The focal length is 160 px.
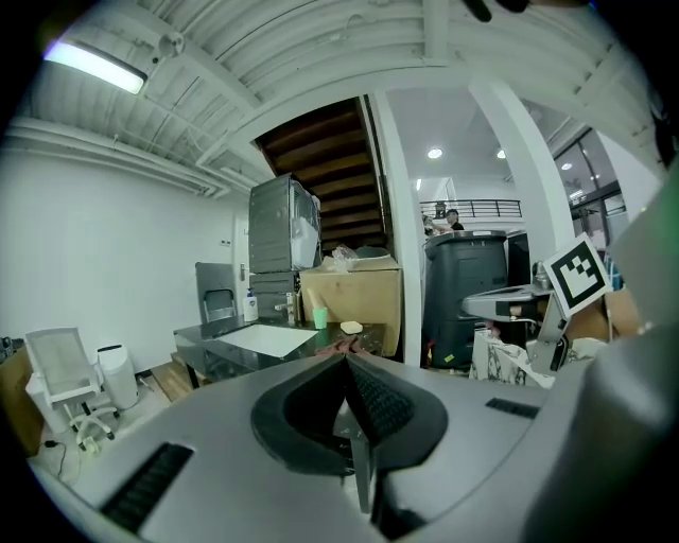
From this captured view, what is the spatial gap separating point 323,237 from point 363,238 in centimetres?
69.8

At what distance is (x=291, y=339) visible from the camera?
0.633 meters

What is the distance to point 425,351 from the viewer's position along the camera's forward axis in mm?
1039

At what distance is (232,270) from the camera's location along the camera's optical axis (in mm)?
2456

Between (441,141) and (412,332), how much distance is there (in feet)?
18.933

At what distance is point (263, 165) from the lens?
6.015ft

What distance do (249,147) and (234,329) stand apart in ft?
6.533

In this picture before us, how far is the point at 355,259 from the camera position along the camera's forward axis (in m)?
0.952

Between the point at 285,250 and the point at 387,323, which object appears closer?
the point at 387,323

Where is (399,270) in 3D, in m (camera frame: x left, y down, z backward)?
(-0.268, -0.012, -0.725)

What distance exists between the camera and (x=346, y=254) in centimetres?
95.1

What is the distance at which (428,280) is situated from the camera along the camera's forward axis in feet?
3.756

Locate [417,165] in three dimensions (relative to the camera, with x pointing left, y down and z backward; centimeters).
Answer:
(-250.1, -357.6, -446.1)

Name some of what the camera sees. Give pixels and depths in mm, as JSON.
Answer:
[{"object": "sink", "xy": [270, 340], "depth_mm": 626}]

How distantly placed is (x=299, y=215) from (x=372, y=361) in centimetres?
141.7

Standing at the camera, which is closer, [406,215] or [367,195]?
[406,215]

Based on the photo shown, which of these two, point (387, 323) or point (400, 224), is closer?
point (387, 323)

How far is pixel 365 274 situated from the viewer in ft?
2.438
